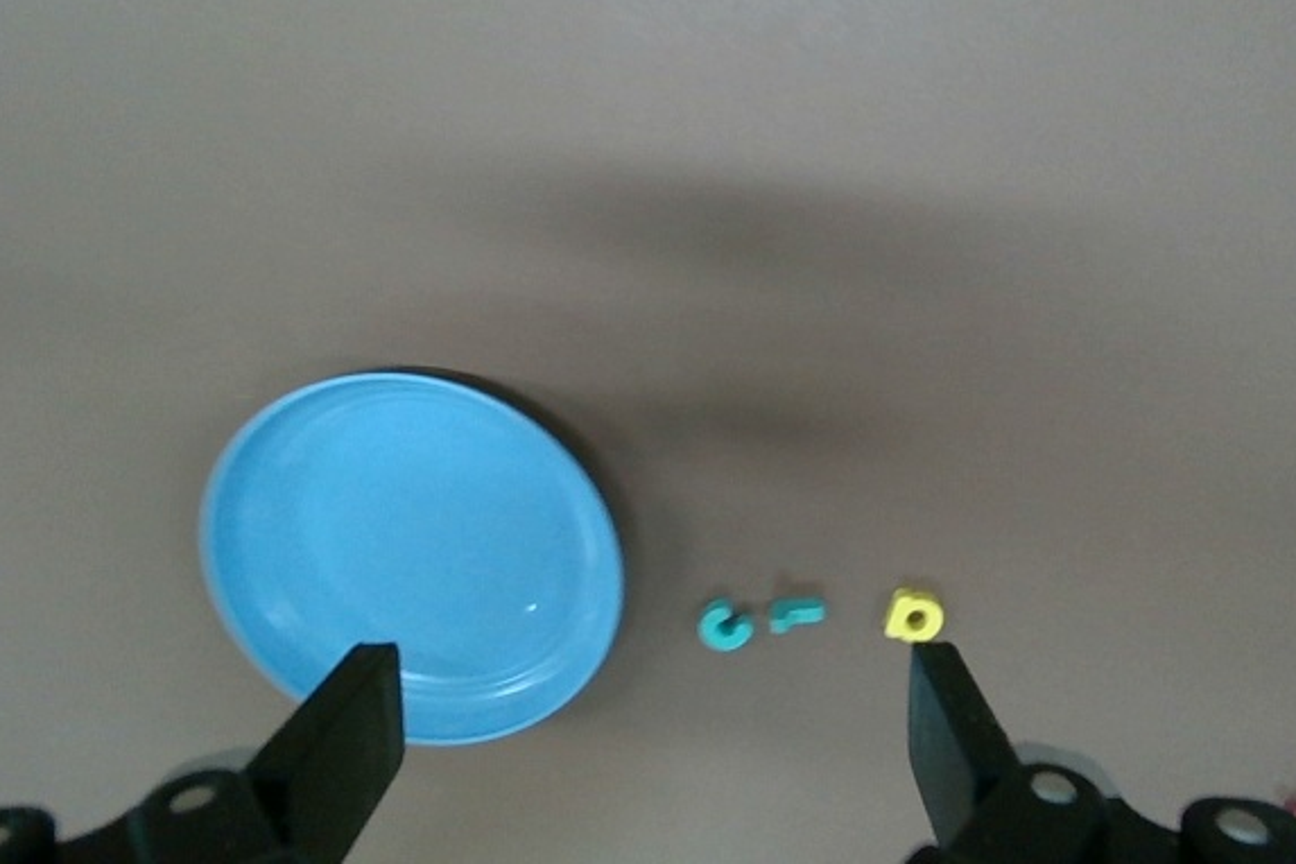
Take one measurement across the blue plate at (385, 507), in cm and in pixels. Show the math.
True span ≈ 19.8 cm
Opposite edges: (214, 475), (614, 632)
Span in the image = √((614 - 214)² + (632 - 475)²) = 430 px
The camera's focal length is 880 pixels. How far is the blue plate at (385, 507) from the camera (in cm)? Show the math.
Depth = focal length · true span / span in the image = 880 · 19.8 / 430 = 40.5 cm
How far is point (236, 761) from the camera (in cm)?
48.1
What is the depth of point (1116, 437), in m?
0.398
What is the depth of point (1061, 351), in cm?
38.8
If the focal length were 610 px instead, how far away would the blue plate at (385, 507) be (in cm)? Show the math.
Depth = focal length · true span / span in the image = 610 · 19.8 / 430 = 28.1 cm
